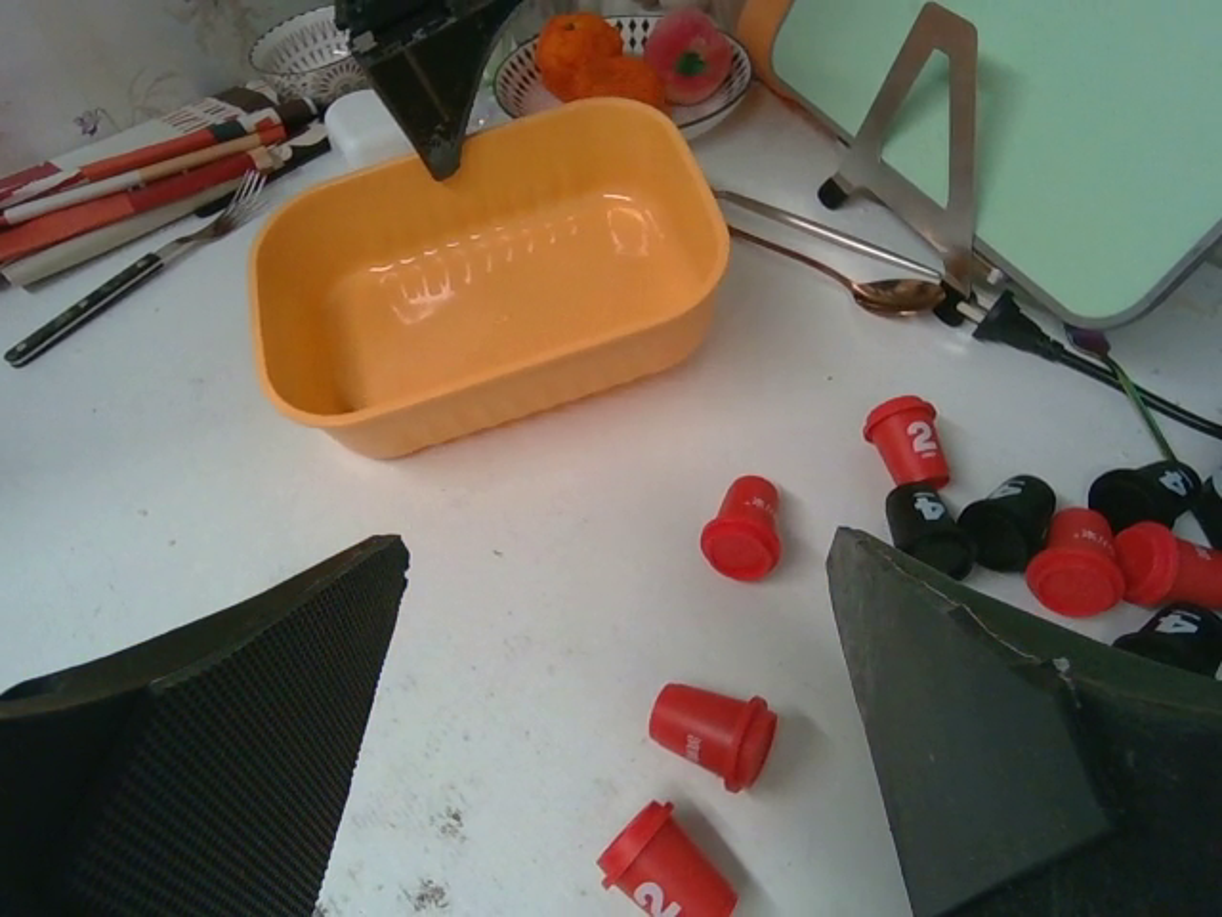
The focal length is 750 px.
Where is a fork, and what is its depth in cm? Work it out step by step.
Pixel: (243, 201)
Edges: (19, 365), (265, 183)
Apparent span = sqrt((265 - 19)**2 + (365 - 183)**2) = 306 px
True span ~ 21.7 cm
Distance = focal length * true span / apparent span = 750 * 21.7 / 306 = 53.2 cm
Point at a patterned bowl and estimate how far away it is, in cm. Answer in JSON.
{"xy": [520, 90], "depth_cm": 61.3}
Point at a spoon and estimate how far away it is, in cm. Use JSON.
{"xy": [884, 297], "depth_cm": 44.6}
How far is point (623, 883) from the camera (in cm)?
25.4
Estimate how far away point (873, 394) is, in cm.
41.4
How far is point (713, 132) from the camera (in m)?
0.59
